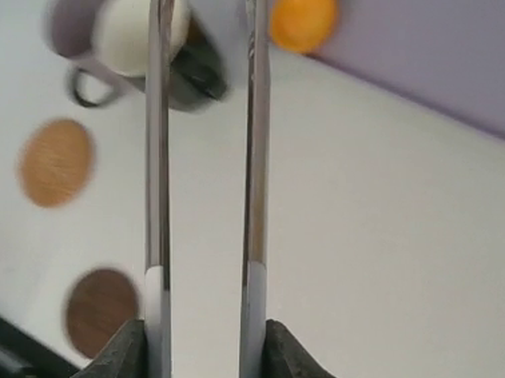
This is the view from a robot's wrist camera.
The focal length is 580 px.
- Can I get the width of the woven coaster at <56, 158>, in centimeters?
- 10.1 cm
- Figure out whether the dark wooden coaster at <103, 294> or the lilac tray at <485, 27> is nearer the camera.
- the lilac tray
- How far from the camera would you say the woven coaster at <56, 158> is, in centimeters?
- 63.3 cm
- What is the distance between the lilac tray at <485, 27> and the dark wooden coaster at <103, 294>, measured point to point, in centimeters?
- 41.2 cm
